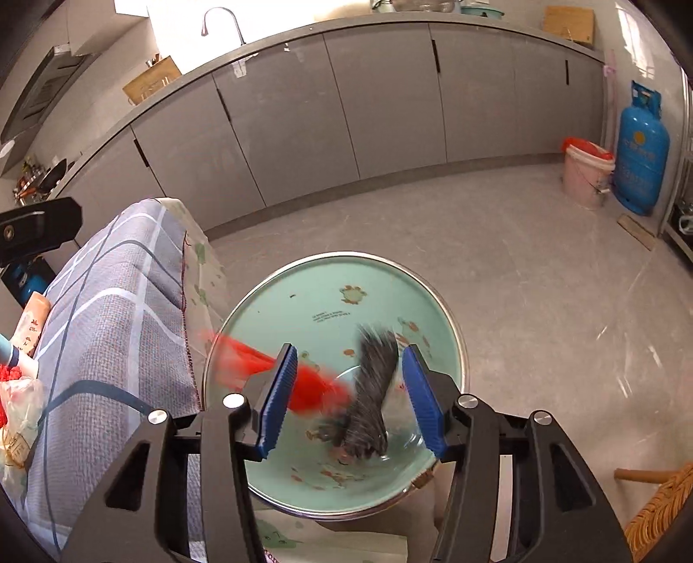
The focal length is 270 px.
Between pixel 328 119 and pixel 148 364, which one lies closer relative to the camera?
pixel 148 364

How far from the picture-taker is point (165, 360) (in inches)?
6.89

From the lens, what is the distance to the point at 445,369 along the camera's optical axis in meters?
0.187

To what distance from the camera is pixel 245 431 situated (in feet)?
0.206

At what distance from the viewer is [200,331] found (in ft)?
0.979

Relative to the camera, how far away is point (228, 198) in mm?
1036

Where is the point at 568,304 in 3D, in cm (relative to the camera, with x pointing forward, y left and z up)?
(54.9, -61.3, -5.6)

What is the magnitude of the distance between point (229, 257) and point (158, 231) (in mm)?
767

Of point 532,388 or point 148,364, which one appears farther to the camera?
point 532,388

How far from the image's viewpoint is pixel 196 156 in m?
0.870

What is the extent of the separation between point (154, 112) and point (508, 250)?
140.0 centimetres

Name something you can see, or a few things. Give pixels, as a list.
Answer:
- black mesh net (373, 394)
- red bag (312, 381)

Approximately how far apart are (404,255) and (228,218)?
798 millimetres

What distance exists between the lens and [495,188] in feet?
3.191

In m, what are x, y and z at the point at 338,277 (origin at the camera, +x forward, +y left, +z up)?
(0.266, 0.008, 0.007)

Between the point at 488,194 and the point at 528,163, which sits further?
the point at 528,163

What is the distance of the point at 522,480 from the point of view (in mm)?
46

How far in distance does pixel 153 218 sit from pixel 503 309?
2.530 ft
